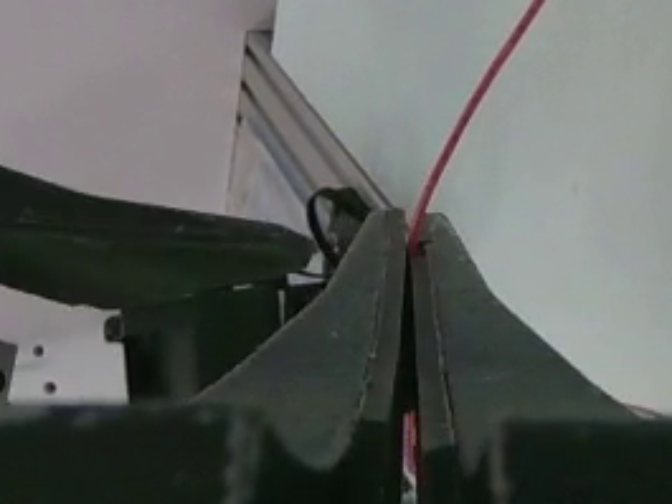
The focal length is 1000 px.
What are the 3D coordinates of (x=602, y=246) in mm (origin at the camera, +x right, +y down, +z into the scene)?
(105, -2, 388)

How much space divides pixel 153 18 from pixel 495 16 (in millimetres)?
355

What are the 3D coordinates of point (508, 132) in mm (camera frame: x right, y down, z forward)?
(78, -54, 442)

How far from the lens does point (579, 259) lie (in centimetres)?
40.3

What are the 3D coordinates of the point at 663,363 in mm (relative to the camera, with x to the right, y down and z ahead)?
(120, 41, 362)

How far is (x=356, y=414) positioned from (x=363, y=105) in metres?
0.514

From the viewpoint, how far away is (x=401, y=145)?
0.541 metres

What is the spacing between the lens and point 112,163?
779mm

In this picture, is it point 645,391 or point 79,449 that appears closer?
point 79,449

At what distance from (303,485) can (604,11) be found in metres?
0.354

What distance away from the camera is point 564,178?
0.406 m

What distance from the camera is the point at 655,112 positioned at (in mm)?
348

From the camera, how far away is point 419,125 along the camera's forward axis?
0.522 meters

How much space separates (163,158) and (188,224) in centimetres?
61.1

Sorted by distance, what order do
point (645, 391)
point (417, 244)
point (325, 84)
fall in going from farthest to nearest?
point (325, 84) > point (645, 391) > point (417, 244)

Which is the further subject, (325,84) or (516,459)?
(325,84)

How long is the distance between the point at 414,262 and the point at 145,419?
0.284ft

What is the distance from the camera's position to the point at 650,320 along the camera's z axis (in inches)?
14.44

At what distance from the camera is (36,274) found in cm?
21.0

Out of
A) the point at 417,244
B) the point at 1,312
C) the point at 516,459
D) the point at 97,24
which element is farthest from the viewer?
the point at 1,312

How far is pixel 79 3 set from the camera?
69.6 centimetres

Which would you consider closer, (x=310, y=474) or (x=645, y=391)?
(x=310, y=474)

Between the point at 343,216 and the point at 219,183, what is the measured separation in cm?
27.8
